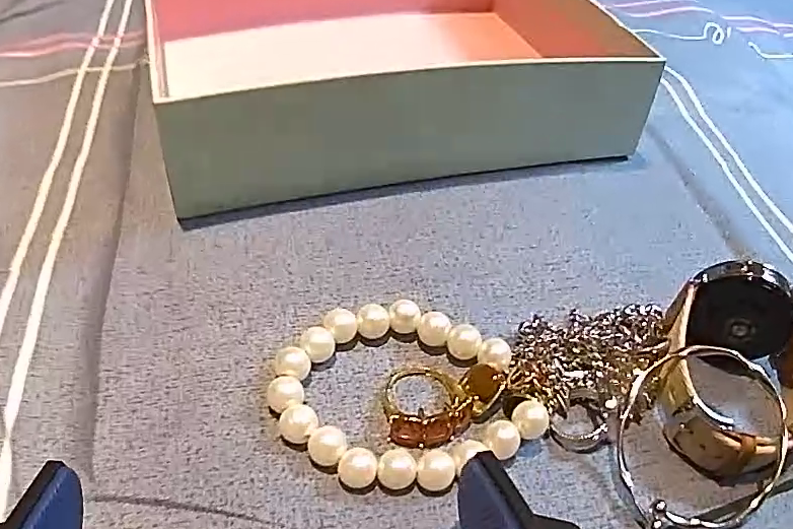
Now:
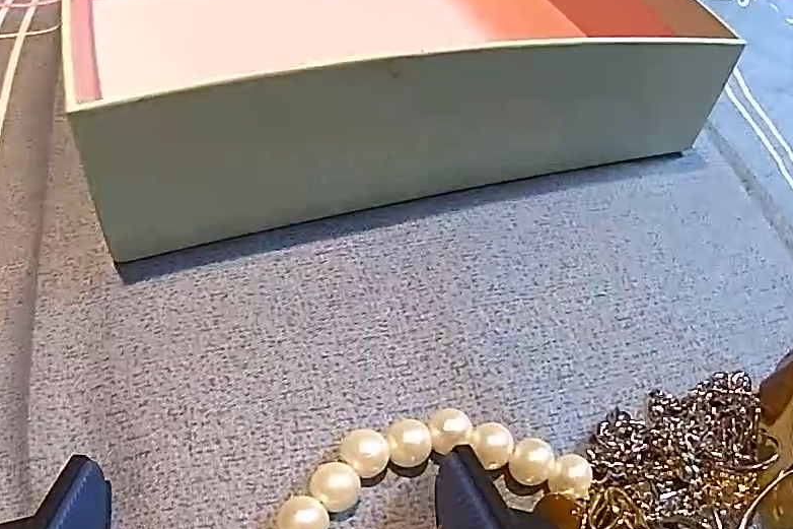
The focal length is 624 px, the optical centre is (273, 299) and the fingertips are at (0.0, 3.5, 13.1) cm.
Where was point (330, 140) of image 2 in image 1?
[332, 132]
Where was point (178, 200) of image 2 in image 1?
[225, 172]
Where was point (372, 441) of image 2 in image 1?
[344, 315]
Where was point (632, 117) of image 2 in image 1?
[570, 122]
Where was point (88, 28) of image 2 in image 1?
[161, 63]
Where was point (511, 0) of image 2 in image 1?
[493, 41]
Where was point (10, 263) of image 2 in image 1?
[100, 221]
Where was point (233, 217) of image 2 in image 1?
[266, 189]
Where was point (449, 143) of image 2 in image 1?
[432, 140]
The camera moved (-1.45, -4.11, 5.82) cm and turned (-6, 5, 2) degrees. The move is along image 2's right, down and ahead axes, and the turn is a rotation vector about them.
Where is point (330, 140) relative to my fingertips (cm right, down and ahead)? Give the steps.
Match in image 1: (332, 132)
Lens distortion: small
With the camera's turn undone = (332, 132) rotated by (6, -5, -2) degrees = (271, 59)
Parallax in y = 59 − 140 = -81 px
Pixels from centre = 59 − 299 = -240 px
Depth = (focal length × move down − pixels from centre × move ahead) / parallax = (624 × (-4.11) − (-240) × 5.82) / (-81) = (-2564.64 − (-1396.8)) / (-81) = -1167.84 / (-81) = 14.4 cm
Right of the camera = (x − centre x) × depth / focal length = (330 − 273) × 14.4 / 624 = 1.3 cm
Down from the camera = (y − centre y) × depth / focal length = (140 − 299) × 14.4 / 624 = -3.7 cm
From the fingertips = (right, down, depth) − fingertips = (1.3, -3.7, 14.4) − (0.0, 3.5, 13.1) = (1.3, -7.2, 1.3) cm
If I closed now, would that point be between the fingertips? no
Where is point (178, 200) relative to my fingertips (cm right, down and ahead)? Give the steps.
Match in image 1: (225, 172)
Lens distortion: small
With the camera's turn undone = (225, 172) rotated by (6, -5, -2) degrees = (162, 103)
Parallax in y = 103 − 200 = -97 px
Pixels from centre = 103 − 299 = -196 px
Depth = (focal length × move down − pixels from centre × move ahead) / parallax = (624 × (-4.11) − (-196) × 5.82) / (-97) = (-2564.64 − (-1140.72)) / (-97) = -1423.92 / (-97) = 14.7 cm
Right of the camera = (x − centre x) × depth / focal length = (178 − 273) × 14.7 / 624 = -2.2 cm
Down from the camera = (y − centre y) × depth / focal length = (200 − 299) × 14.7 / 624 = -2.3 cm
From the fingertips = (right, down, depth) − fingertips = (-2.2, -2.3, 14.7) − (0.0, 3.5, 13.1) = (-2.2, -5.8, 1.6) cm
If I closed now, would that point be between the fingertips? no
